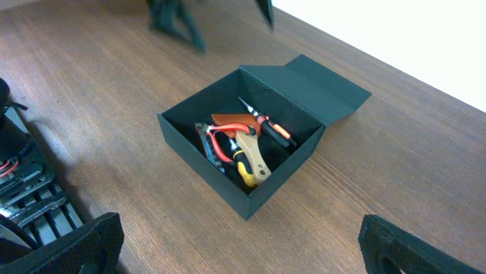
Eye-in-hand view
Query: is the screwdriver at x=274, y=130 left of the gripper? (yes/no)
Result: No.
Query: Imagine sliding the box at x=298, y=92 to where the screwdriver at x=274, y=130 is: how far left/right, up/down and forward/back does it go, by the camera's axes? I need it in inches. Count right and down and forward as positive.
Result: [-1.9, +2.8, -0.9]
